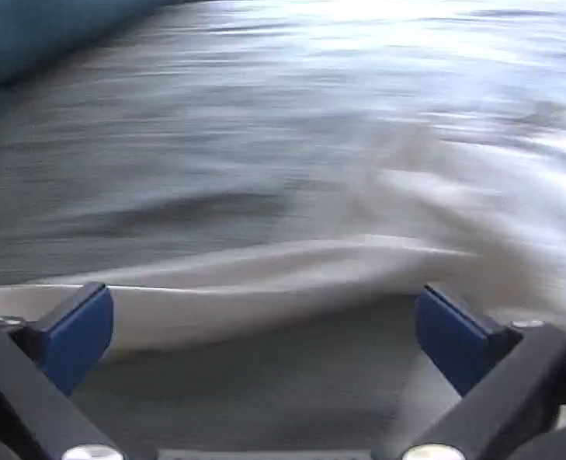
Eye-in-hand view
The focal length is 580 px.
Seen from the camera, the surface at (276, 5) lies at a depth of 125.7 centimeters.
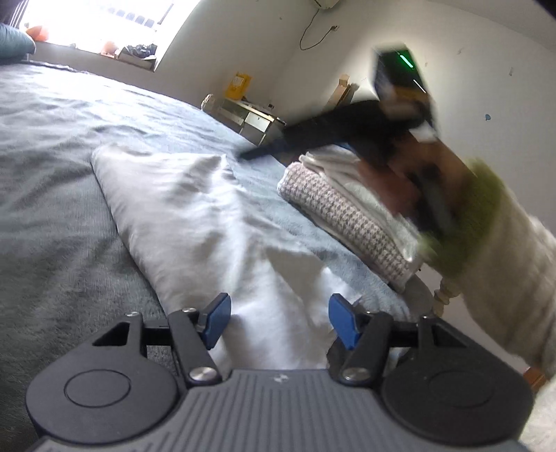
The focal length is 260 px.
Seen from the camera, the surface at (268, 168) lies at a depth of 78.0 centimeters.
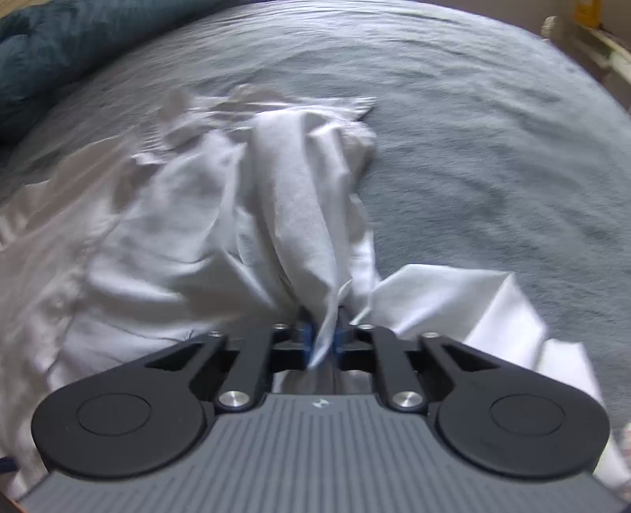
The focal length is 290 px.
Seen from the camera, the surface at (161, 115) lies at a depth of 27.7 centimeters.
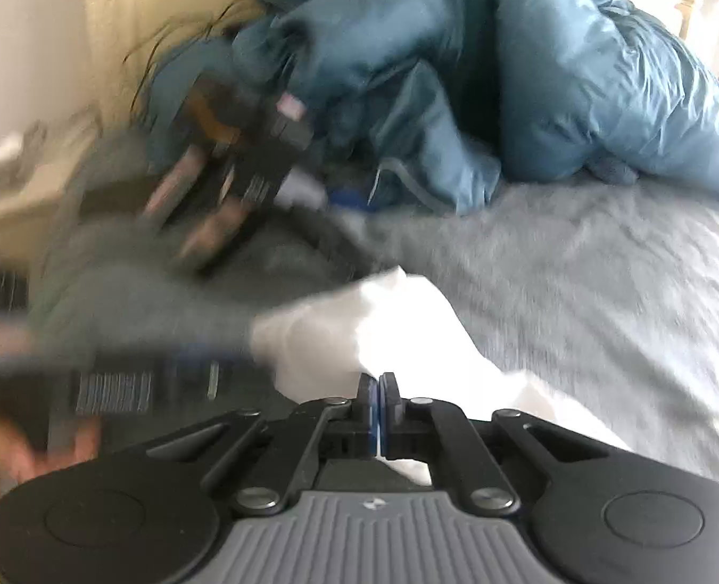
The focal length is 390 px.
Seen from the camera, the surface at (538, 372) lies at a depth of 28.7 centimeters.
